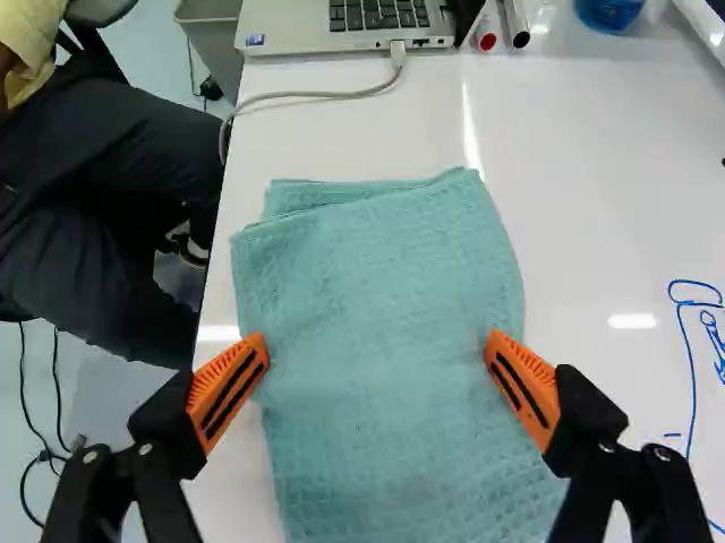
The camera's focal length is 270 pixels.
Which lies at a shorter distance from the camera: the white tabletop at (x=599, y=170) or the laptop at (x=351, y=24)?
the white tabletop
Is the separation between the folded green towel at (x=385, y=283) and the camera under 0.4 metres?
yes
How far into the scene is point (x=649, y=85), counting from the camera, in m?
0.265 metres
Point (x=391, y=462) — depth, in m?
0.147 metres
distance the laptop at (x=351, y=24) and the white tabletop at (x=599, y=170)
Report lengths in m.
0.281 metres
